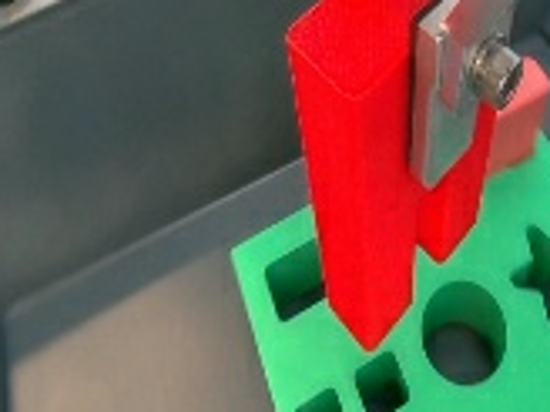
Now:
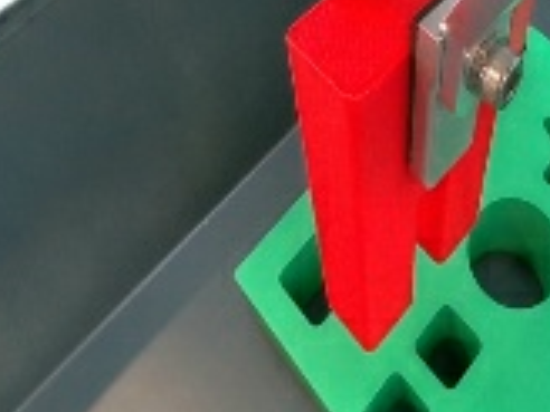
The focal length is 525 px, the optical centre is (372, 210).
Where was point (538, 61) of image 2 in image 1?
[539, 171]
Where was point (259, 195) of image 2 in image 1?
[279, 193]
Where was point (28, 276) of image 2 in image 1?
[81, 189]
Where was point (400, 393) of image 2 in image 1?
[337, 408]
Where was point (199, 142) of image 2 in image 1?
[237, 131]
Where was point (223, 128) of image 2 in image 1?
[259, 127]
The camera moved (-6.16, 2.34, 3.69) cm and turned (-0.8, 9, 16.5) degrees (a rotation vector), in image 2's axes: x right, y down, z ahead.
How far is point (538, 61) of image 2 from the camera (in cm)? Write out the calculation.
In image 1: (539, 171)
Lens distortion: small, but non-square pixels can throw off triangulation
Depth by eye ≈ 34.4 cm
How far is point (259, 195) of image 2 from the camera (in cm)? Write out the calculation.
In image 1: (279, 193)
Lens distortion: small
Corrected for the turn = (279, 193) rotated by (0.8, -9, -16.5) degrees = (190, 225)
Shift in x = 190 - 259 = -69 px
Pixels from centre = 190 - 372 = -182 px
Depth = (focal length × move right - pixels from centre × move ahead) / shift = (525 × (-6.16) - (-182) × 3.69) / (-69) = (-3234 - (-671.58)) / (-69) = -2562.42 / (-69) = 37.1 cm
